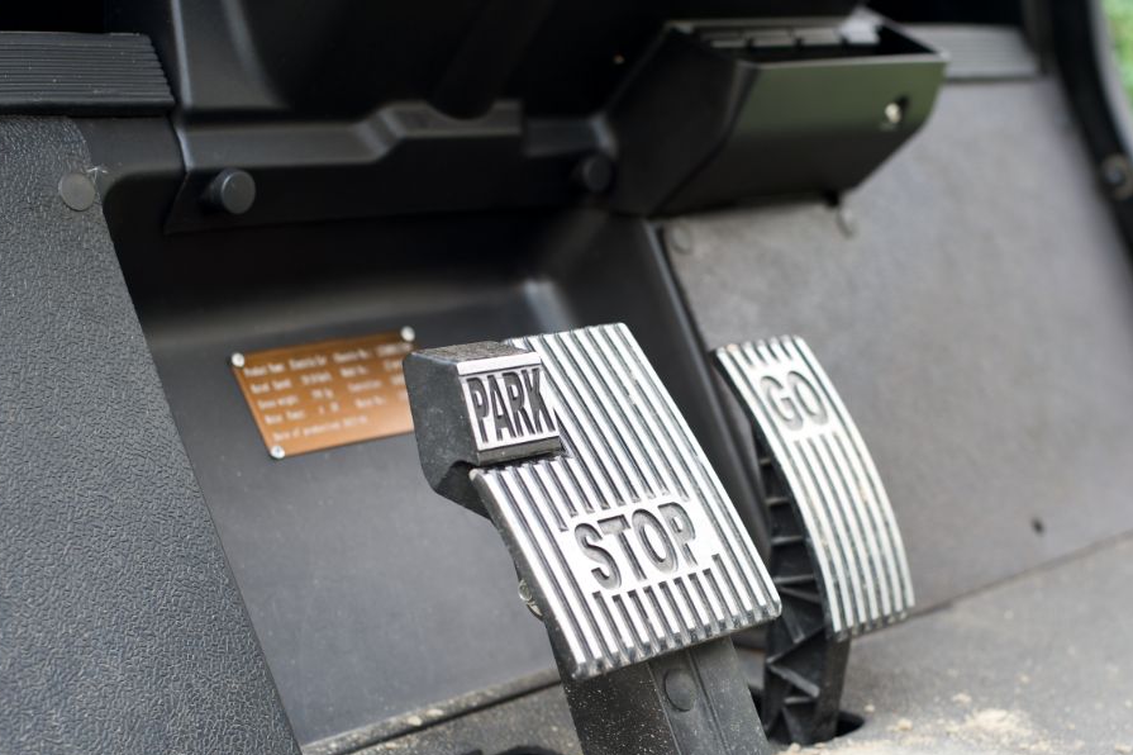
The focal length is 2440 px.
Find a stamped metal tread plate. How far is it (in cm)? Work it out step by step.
Pixel: (624, 516)
Edges: (560, 333), (670, 649)
Apparent size = √((670 - 560)² + (649 - 333)²) = 335 px
Physical size ≈ 14.2 cm
Depth = focal length × physical size / apparent size = 2440 × 14.2 / 335 = 103.4 cm
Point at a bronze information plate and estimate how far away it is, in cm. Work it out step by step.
Pixel: (325, 393)
Edges: (247, 403), (404, 380)
Apparent size = √((404 - 247)² + (403 - 380)²) = 159 px
Physical size ≈ 8.3 cm
Depth = focal length × physical size / apparent size = 2440 × 8.3 / 159 = 127.4 cm
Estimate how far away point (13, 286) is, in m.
1.04
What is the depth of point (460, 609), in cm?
125.6
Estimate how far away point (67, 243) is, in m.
1.07
